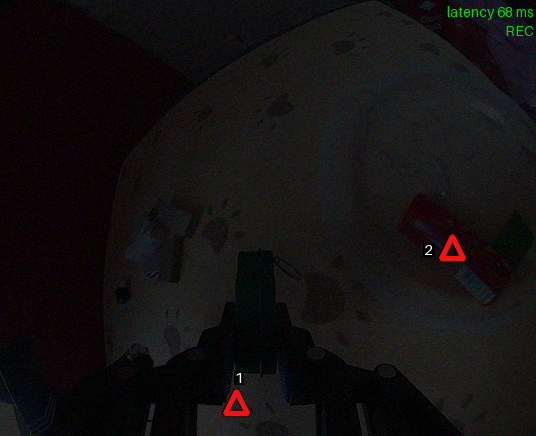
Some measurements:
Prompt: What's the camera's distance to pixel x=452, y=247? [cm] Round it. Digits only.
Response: 11

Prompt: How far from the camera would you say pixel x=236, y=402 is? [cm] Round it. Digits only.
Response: 18

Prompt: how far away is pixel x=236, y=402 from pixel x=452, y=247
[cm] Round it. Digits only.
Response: 24

